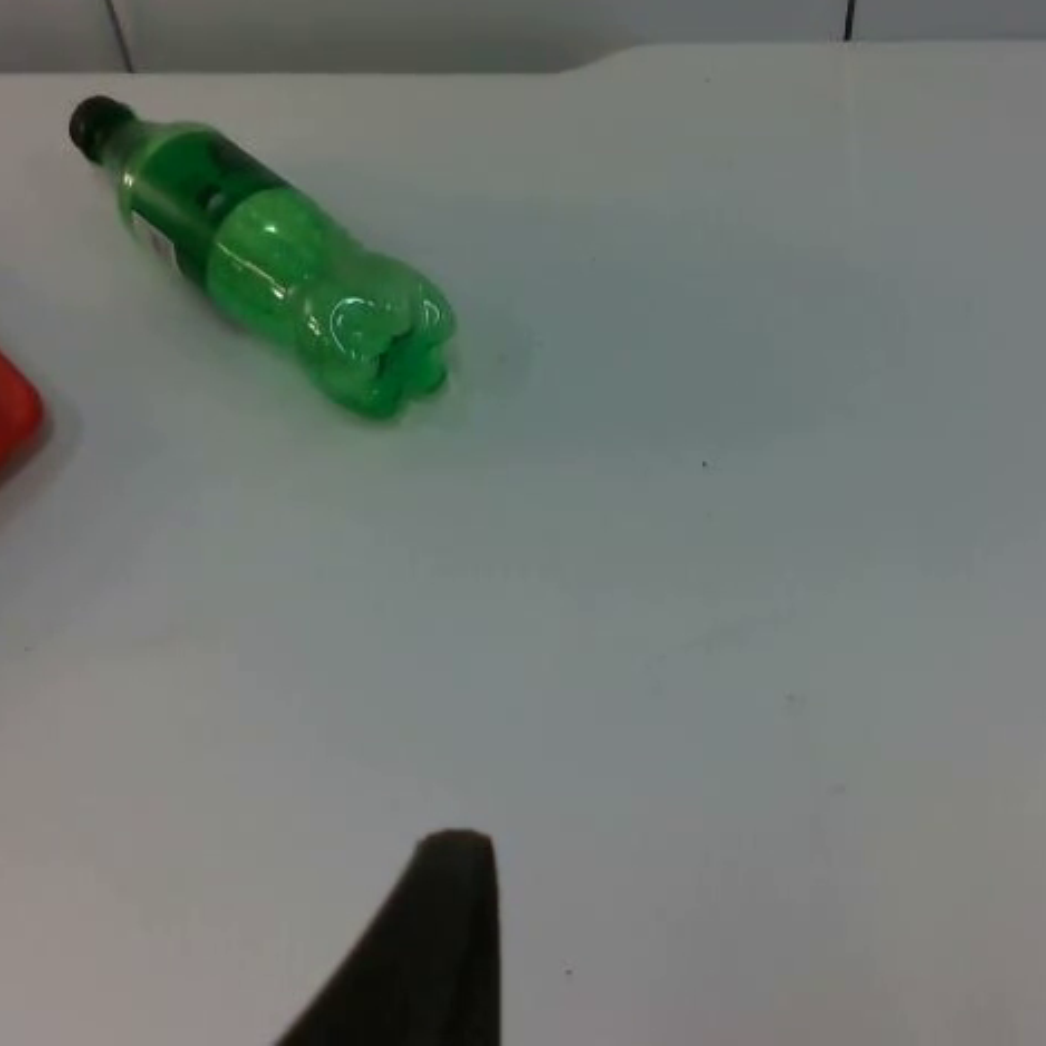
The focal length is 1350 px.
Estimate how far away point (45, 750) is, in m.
0.462
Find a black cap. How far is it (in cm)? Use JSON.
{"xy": [97, 114], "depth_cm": 63.6}
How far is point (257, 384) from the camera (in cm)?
57.4
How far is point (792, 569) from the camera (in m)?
0.497
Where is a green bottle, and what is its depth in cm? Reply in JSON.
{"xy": [364, 322], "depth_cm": 52.2}
